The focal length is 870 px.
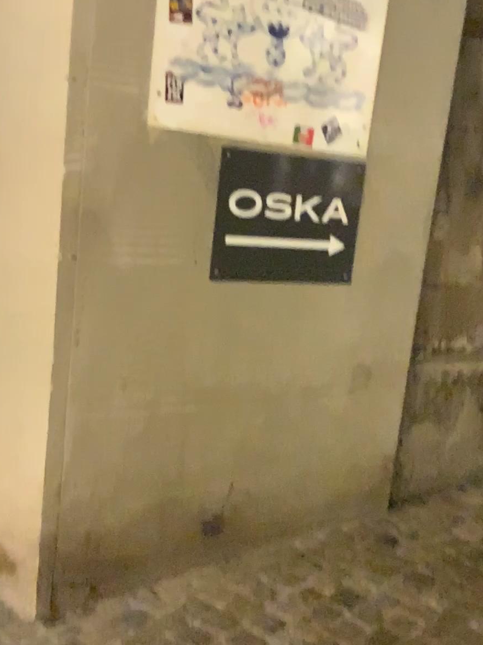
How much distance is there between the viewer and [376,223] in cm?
294

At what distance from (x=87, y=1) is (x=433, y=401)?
1974mm

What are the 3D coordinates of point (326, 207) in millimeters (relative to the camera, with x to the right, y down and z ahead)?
(275, -372, 2826)

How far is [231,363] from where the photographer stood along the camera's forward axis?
109 inches

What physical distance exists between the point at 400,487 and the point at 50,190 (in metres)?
1.79

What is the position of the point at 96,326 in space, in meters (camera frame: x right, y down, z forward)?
(-0.41, 0.01, 2.47)

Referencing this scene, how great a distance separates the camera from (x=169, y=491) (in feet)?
8.95

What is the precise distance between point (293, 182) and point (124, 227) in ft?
1.94

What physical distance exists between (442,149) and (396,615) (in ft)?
5.38

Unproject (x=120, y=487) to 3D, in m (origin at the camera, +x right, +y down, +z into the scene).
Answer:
(-0.37, 0.50, 2.62)

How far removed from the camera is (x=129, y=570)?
2.71 m

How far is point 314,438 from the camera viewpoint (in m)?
3.00

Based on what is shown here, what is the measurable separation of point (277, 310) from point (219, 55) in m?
0.80

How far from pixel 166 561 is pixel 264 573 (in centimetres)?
32

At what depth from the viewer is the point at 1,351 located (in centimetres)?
259

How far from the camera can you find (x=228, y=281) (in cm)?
269

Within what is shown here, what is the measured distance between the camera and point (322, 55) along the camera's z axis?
2704mm

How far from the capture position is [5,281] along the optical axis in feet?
8.38
